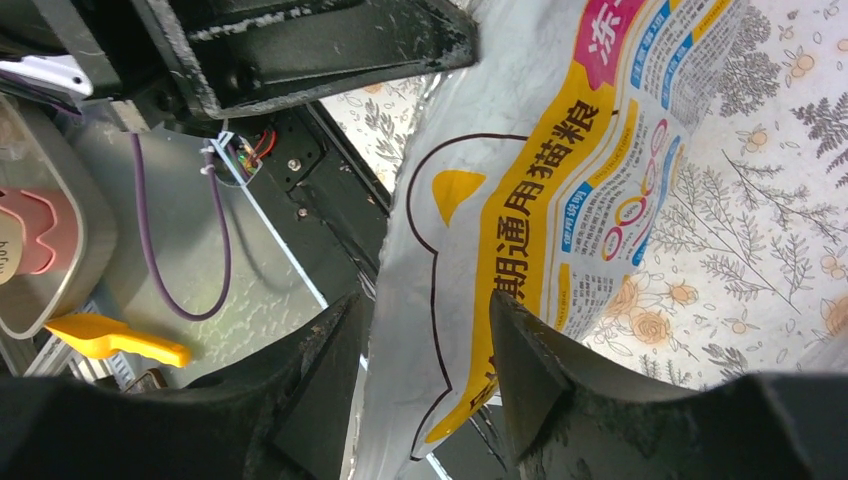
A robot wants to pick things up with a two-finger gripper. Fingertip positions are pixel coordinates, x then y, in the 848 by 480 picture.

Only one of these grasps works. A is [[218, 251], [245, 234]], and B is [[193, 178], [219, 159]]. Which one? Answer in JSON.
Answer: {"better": "A", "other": "misses"}

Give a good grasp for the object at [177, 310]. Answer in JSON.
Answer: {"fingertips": [[190, 304], [193, 237]]}

